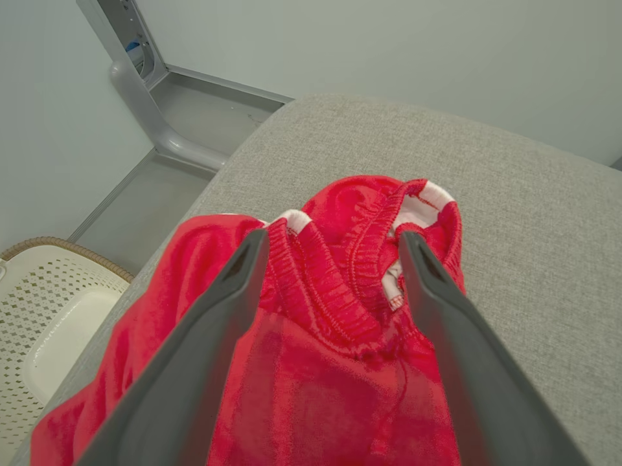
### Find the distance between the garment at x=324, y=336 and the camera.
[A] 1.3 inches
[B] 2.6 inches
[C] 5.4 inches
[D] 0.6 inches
[C]

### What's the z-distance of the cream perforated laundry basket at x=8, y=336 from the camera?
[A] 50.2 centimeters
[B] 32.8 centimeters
[A]

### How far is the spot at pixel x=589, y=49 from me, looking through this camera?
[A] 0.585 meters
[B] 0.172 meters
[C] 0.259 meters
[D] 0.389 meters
[D]

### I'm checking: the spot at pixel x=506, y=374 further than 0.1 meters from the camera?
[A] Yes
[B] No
[B]

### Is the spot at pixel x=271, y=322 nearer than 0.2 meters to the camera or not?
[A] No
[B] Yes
[B]

